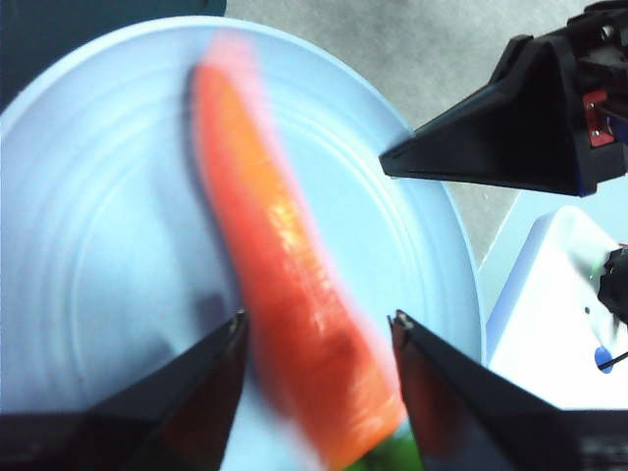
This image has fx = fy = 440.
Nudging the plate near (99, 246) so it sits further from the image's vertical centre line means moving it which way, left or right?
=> left
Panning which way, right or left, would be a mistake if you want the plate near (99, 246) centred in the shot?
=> right
